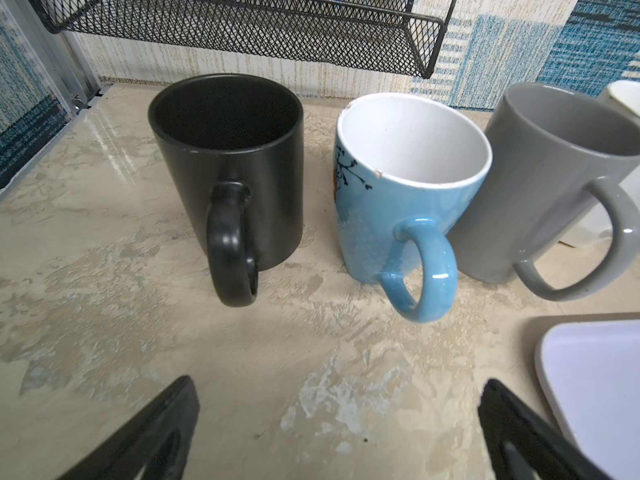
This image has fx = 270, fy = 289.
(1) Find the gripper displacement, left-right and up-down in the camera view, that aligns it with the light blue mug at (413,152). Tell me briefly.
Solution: I'd say 4.6 cm right and 5.3 cm up.
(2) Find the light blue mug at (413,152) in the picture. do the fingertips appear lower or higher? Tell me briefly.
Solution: In the picture, the fingertips appear lower than the light blue mug at (413,152).
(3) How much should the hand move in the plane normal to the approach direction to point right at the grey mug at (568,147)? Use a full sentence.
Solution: It's 11.0 cm right and 6.4 cm up in the gripper's frame.
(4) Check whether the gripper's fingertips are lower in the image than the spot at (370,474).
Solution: No.
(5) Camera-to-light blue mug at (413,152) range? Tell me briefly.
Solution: 18.3 cm from the camera.
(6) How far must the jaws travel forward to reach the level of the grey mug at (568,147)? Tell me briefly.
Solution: 7.6 cm ahead.
